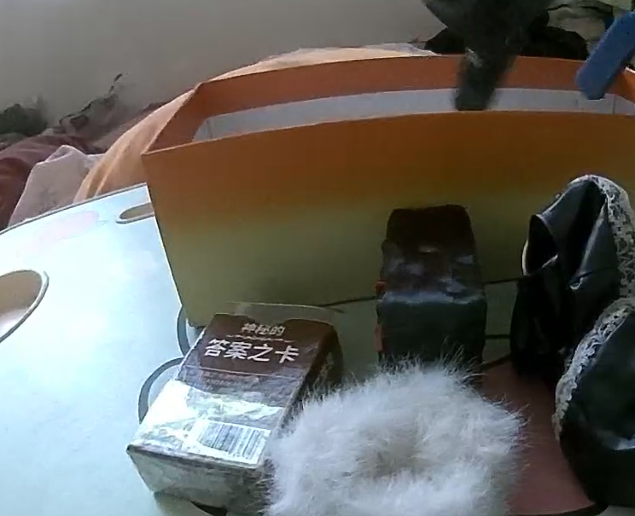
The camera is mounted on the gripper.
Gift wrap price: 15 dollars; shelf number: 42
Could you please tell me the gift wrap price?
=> 15 dollars
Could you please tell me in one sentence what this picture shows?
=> The picture shows a pale table with a large open orange-and-yellow box, a small brown box with Chinese writing, a fluffy whitish-grey item and a shiny black item with lace trim.
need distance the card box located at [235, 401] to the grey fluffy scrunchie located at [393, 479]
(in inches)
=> 2.0 in
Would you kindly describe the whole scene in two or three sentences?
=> A large open box, fading from orange to yellow, stands on a pale tabletop, with a small brown box, a dark glossy block, a fluffy whitish-grey item and a shiny black lace-trimmed item in front of it. Rumpled fabric lies behind the table against a plain wall. A dark grey part and a blue part reach in from the top of the view.
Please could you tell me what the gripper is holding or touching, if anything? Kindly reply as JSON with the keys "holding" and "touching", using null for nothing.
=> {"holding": null, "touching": null}
